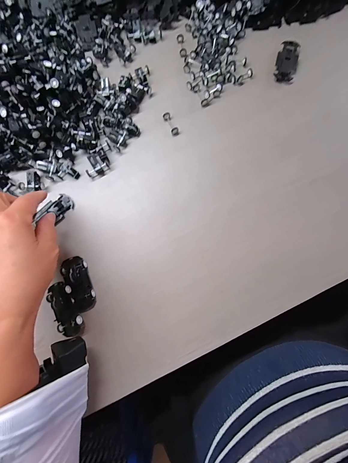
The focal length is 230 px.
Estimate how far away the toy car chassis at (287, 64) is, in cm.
32.8
